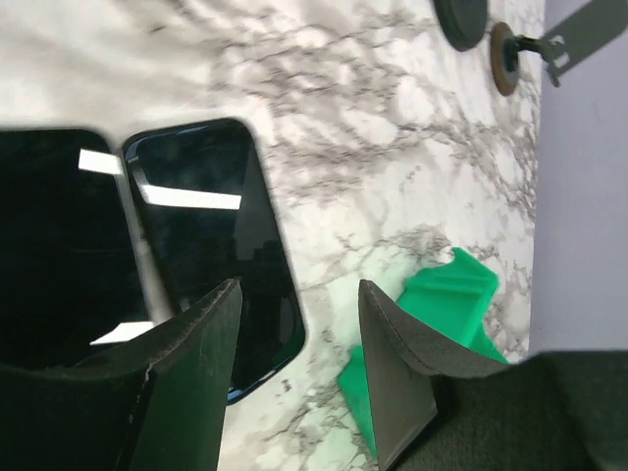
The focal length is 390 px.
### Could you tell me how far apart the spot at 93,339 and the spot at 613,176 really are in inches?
Approximately 28.0 inches.

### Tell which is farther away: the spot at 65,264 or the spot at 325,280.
The spot at 325,280.

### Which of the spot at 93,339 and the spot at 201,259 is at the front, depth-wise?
The spot at 93,339.

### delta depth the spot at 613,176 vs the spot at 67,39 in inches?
Approximately 16.6 inches.

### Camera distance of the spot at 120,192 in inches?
Approximately 6.7 inches.

